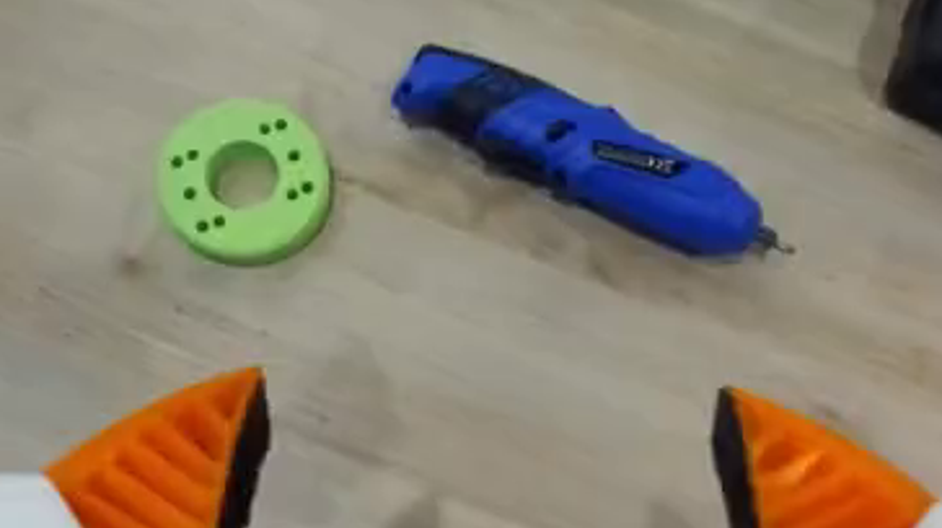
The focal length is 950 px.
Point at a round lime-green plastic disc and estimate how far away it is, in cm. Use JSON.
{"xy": [249, 236], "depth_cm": 48.9}
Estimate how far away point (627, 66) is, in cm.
54.7
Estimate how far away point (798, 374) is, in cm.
51.0
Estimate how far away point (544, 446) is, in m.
0.49
